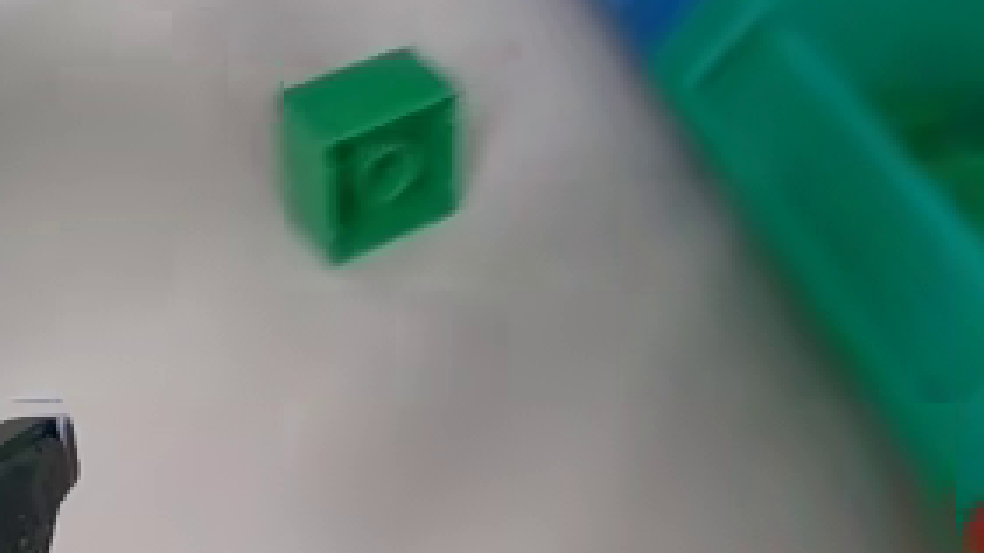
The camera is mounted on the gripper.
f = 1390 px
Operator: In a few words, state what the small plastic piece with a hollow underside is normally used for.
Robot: Building toy structures
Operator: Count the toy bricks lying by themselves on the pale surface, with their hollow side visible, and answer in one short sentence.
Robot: There is one such toy brick.
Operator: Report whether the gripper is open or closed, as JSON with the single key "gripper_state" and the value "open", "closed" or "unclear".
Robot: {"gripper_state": "unclear"}
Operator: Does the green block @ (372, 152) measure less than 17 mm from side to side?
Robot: No
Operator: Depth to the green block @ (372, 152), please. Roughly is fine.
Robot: About 274 mm from the camera.
